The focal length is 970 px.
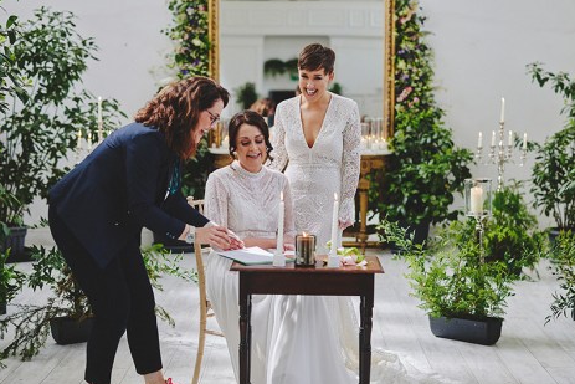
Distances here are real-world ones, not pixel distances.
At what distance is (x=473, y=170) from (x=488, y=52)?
3.46 feet

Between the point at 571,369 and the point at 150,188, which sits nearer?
the point at 150,188

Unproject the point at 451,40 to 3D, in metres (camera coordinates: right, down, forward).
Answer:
(1.45, -1.34, 8.58)

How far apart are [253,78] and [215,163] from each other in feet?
2.66

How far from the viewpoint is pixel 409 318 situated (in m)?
5.75

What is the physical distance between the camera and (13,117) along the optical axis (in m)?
7.07

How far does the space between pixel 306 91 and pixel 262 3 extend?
4.14m

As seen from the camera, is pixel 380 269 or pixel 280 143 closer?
pixel 380 269

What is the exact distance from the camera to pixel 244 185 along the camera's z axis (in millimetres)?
4141

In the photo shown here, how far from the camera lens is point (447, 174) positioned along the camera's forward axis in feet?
26.6

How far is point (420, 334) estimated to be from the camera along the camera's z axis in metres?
5.35

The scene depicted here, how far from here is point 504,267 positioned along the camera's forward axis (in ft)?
17.4

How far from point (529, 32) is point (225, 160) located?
2917mm

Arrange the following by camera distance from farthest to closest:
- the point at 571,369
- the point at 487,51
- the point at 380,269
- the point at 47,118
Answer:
the point at 487,51, the point at 47,118, the point at 571,369, the point at 380,269

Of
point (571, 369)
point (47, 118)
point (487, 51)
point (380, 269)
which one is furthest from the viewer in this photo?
point (487, 51)

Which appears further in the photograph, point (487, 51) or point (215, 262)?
point (487, 51)

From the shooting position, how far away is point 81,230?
11.5 feet

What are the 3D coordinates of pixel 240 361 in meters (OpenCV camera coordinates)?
(-0.17, 0.62, 3.55)

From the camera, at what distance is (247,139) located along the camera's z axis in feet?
13.4

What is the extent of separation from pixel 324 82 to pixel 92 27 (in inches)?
180

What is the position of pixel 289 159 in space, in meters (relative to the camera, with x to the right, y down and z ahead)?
(0.01, -0.16, 4.69)

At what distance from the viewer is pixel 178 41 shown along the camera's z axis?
8467 millimetres

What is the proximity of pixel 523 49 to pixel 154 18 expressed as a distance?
129 inches
